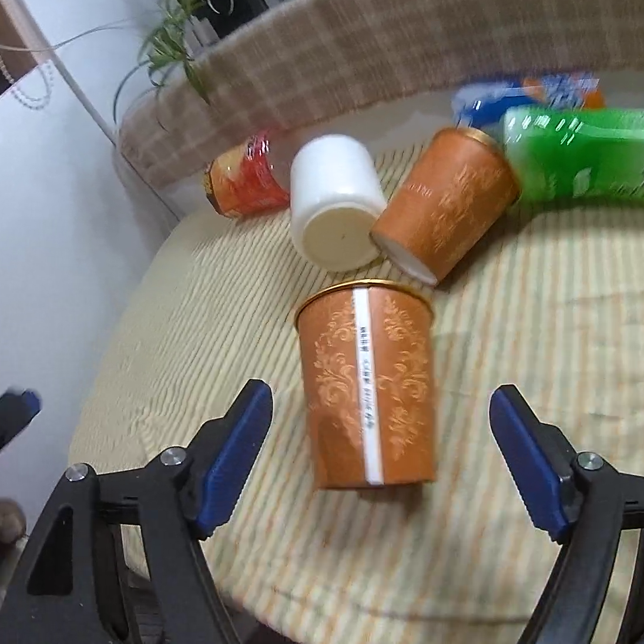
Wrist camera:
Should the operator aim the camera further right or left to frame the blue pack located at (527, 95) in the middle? Right.
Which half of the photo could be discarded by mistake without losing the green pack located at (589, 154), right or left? Left.
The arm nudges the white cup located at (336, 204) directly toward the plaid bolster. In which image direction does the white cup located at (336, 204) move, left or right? Right.
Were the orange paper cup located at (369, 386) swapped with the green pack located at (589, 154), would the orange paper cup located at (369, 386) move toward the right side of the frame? Yes.
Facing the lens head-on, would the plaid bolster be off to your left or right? Left.
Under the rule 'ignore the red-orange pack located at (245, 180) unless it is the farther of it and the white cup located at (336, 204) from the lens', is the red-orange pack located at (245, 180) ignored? No.
